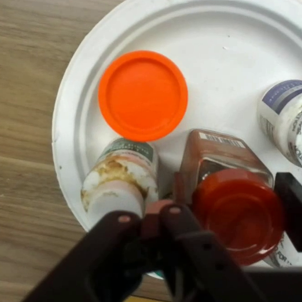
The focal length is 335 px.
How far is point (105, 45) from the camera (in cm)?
21.7
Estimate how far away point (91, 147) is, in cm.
24.6
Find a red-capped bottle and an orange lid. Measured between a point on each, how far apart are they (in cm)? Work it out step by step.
Red-capped bottle: at (217, 150), depth ≈ 19.1 cm
Orange lid: at (144, 96), depth ≈ 18.9 cm
Offset in the image plane ≈ 5.1 cm
Depth offset = 19.1 − 18.9 = 0.2 cm
Distance = √(offset in the image plane² + depth offset²) = √(5.1² + 0.2²) = 5.1 cm
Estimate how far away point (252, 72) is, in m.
0.241
